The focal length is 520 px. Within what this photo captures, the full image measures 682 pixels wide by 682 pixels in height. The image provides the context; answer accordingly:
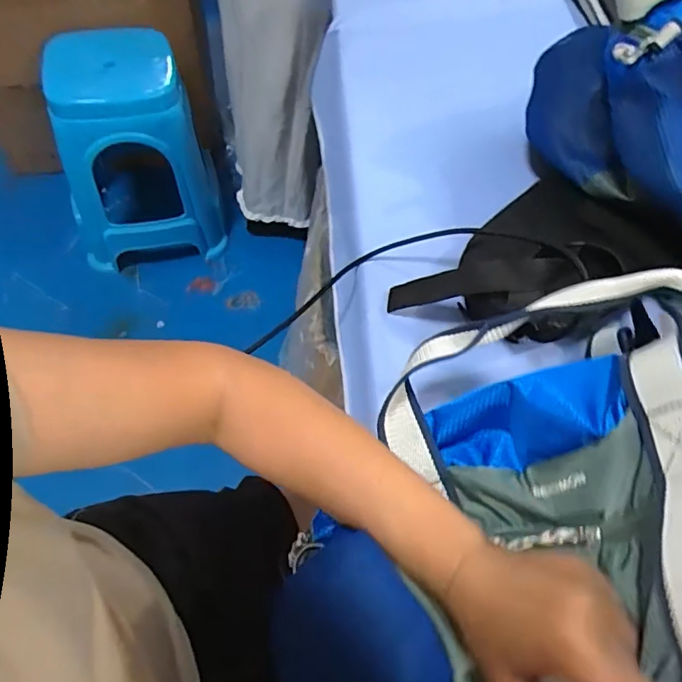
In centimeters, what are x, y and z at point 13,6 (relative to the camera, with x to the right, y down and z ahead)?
(-79.8, -81.7, 127.6)

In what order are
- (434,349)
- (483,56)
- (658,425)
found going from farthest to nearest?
(483,56)
(434,349)
(658,425)

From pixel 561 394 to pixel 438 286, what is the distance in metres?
0.15

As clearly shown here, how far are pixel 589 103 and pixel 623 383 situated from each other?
1.124 feet

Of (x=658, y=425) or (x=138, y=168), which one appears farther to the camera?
(x=138, y=168)

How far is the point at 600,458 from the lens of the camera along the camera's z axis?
310 millimetres

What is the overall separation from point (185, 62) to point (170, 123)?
0.33 m

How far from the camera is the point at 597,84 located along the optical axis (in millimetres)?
516

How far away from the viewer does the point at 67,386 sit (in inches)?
11.23

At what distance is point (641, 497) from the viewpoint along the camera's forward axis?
30.2cm

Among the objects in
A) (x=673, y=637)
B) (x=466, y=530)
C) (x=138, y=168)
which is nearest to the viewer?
(x=673, y=637)

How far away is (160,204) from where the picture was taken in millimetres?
1831

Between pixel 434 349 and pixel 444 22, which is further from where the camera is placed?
pixel 444 22

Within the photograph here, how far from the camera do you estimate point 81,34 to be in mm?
1190

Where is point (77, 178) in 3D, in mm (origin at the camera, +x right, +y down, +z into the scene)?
(-658, -406, 1307)

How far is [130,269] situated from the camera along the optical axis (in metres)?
1.48

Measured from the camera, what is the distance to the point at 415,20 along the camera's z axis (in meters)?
0.76

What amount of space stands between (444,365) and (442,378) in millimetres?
12

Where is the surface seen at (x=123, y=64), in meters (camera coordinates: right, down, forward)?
(-0.490, -0.620, 1.175)

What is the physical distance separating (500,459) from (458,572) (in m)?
0.09

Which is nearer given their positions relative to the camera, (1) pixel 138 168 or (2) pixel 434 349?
(2) pixel 434 349

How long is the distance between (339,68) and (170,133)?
0.60m

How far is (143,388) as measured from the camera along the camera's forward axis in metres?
0.32
